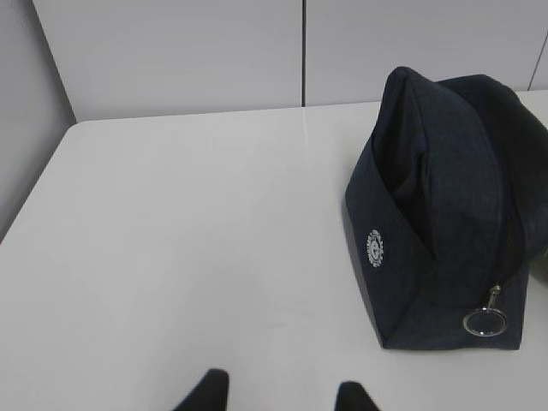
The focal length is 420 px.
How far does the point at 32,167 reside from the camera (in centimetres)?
52.9

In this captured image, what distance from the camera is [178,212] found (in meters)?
0.446

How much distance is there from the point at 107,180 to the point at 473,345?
1.322 ft

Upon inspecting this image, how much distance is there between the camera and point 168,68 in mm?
563

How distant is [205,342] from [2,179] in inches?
12.17

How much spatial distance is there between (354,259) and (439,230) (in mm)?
134

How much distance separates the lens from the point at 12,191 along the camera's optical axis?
19.24 inches

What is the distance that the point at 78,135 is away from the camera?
544 mm

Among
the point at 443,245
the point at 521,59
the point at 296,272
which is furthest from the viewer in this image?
the point at 521,59

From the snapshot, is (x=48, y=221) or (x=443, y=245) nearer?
(x=443, y=245)

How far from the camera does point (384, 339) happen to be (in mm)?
333

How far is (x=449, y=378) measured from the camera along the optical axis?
1.057 ft

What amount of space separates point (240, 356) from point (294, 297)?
6.8cm

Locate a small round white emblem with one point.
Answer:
[376, 248]

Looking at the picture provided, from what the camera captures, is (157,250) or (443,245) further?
(157,250)

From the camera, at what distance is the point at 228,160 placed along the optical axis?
1.654 feet

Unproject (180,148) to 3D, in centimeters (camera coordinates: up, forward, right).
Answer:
(5.6, 52.2, -12.0)

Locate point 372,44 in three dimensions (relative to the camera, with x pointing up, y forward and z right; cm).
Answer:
(19.9, 56.4, 12.8)
